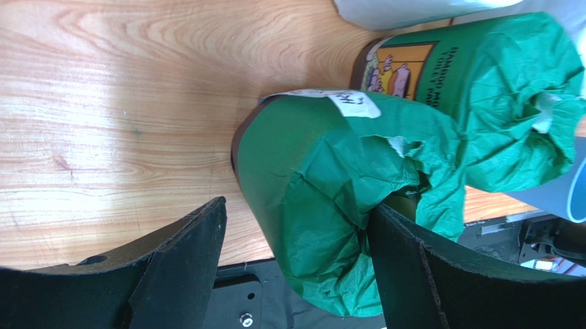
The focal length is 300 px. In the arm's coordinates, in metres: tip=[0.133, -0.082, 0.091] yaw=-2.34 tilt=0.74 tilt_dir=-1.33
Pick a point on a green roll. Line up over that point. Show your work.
Green roll: at (493, 70)
Where the gripper would land: (295, 205)
Error right in the image ≈ 0.097 m
Error up in the image ≈ 0.067 m
Image right, in the arm's axes = (cos(yaw), sin(yaw)) = (cos(-2.34), sin(-2.34)) = (-0.696, -0.718)
Image up, in the arm's axes = (-sin(yaw), cos(yaw)) = (0.718, -0.696)
Move = error right × image right + error up × image up = 0.097 × (-0.696, -0.718) + 0.067 × (0.718, -0.696) = (-0.019, -0.116) m
Goal = tip + move = (0.133, -0.082) + (-0.019, -0.116) = (0.114, -0.198) m
Length of the move = √((-0.019)² + (-0.116)²) = 0.118 m
Lined up before the move (within 0.02 m)? 0.118 ≥ 0.02, so no
